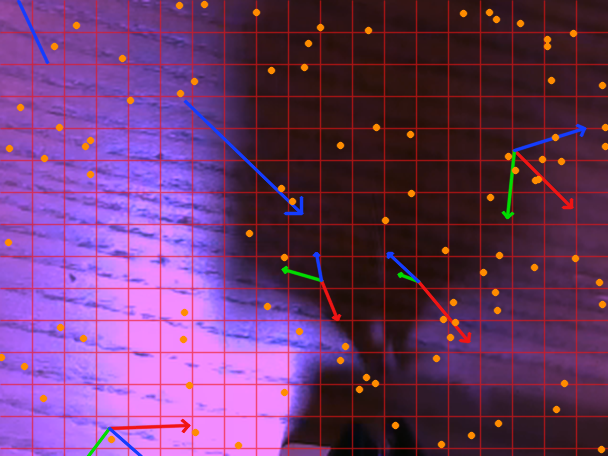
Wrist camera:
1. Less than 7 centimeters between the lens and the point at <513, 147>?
no
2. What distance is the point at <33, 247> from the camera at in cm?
10.8 centimeters
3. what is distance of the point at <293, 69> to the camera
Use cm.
9.5 centimeters
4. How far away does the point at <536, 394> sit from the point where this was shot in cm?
11.0 centimeters
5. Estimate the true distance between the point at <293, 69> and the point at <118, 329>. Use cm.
5.5 centimeters
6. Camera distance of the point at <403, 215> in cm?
10.1 centimeters
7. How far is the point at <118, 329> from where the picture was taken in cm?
11.1 centimeters
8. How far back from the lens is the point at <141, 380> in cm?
11.5 centimeters
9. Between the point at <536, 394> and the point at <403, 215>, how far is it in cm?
4.3 centimeters
